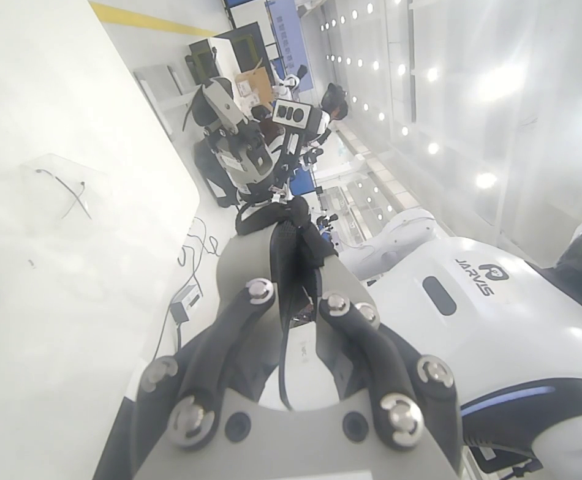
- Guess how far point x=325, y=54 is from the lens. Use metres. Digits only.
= 6.199
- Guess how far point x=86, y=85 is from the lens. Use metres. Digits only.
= 0.507
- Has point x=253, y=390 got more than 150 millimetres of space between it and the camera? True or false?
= False
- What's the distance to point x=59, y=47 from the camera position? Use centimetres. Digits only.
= 46.6
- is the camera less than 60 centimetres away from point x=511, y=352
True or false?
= True
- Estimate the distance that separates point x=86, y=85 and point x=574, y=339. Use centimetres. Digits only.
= 83.1
